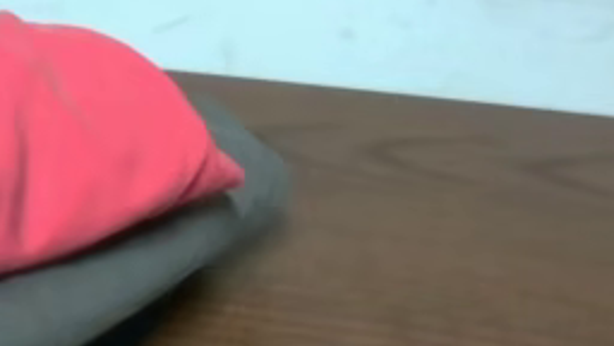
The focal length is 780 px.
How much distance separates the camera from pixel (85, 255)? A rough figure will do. approx. 26 cm
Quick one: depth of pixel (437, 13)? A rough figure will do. approx. 58 cm
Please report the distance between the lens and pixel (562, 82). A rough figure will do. approx. 60 cm
